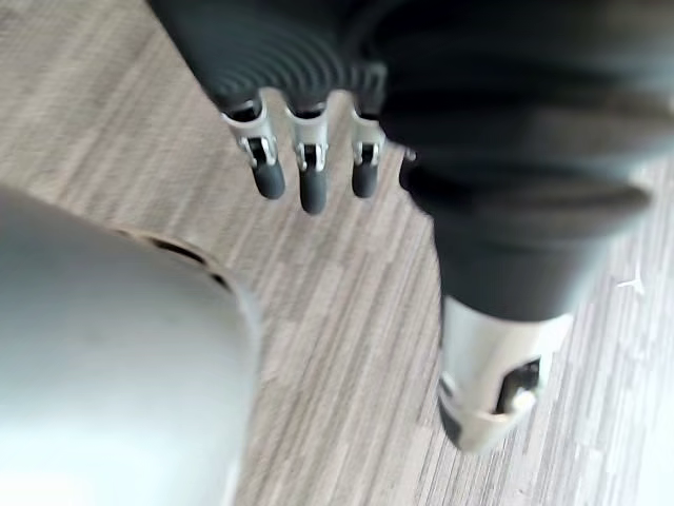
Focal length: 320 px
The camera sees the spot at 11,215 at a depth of 3.6 in.
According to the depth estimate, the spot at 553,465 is 38.3 in from the camera.
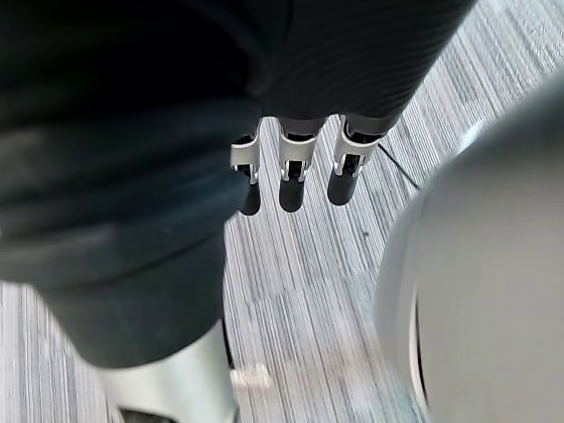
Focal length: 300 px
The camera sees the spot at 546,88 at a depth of 4.3 in.
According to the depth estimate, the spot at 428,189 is 4.3 in from the camera.
